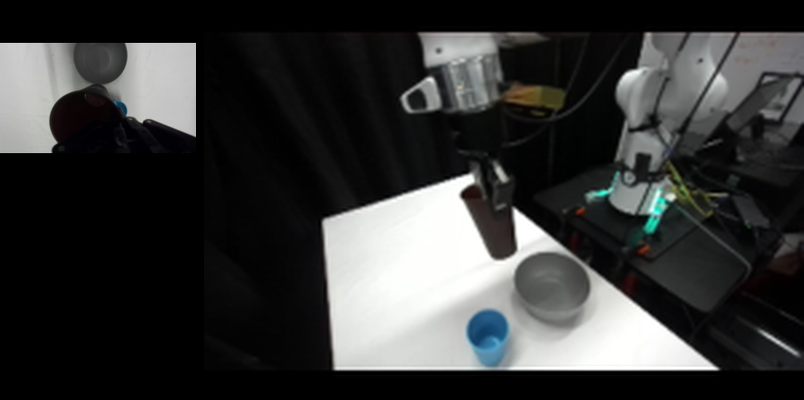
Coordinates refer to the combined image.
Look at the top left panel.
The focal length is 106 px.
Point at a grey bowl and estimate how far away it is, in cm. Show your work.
Position in the image: (100, 60)
Opposite edges: (74, 63), (125, 63)
Size in pixels = 125 - 74 = 51 px
Actual size ~ 17.4 cm
Distance = focal length * actual size / size in pixels = 106 * 17.4 / 51 = 36.2 cm
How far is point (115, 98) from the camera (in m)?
0.439
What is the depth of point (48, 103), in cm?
41.3
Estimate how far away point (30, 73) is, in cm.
38.4
